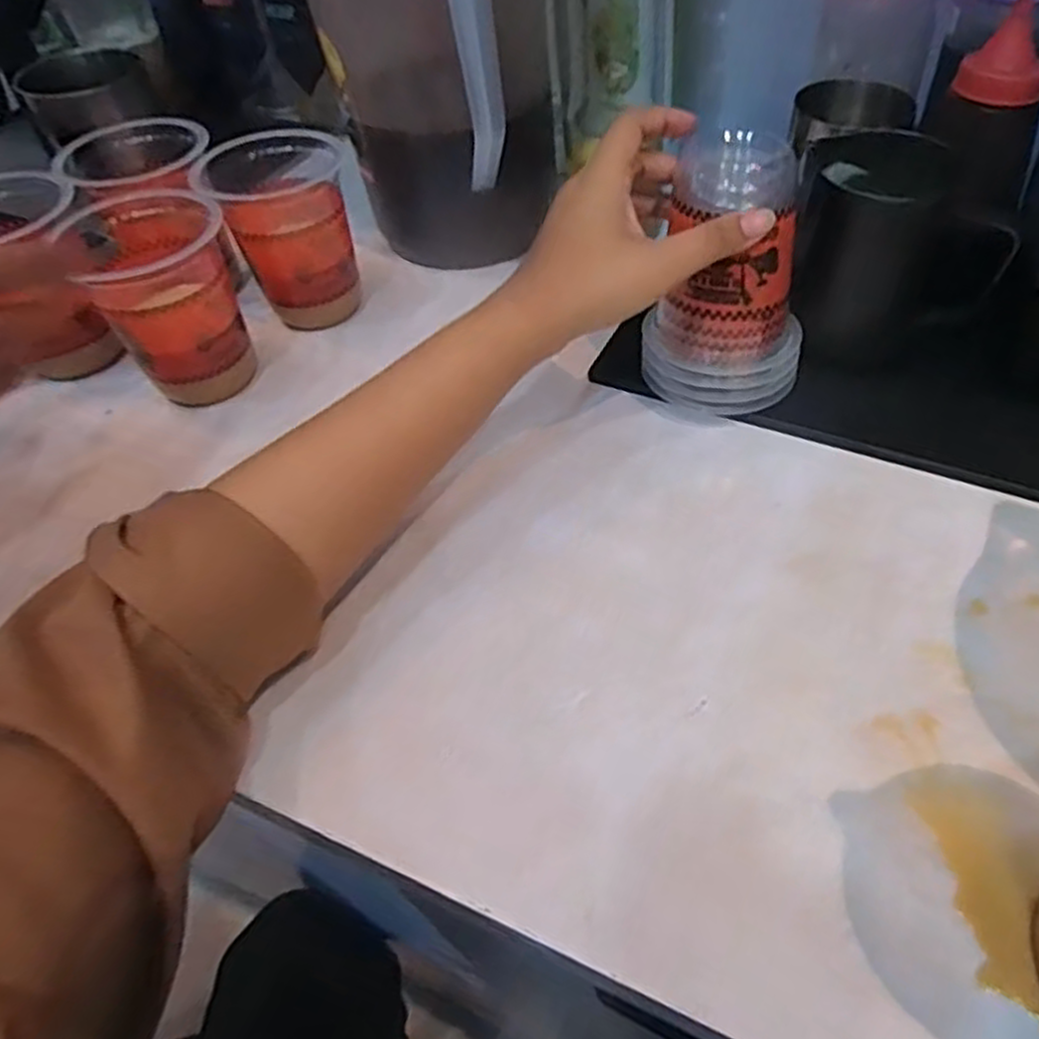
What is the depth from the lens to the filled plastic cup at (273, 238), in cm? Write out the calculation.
Edges: (289, 128), (290, 329)
Actual size across the line of sight ~ 13.1 cm
Size in pixels = sqrt((290 - 289)**2 + (329 - 128)**2) = 201 px
Focal length ~ 770 px
Depth = focal length * actual size / size in pixels = 770 * 13.1 / 201 = 50.2 cm
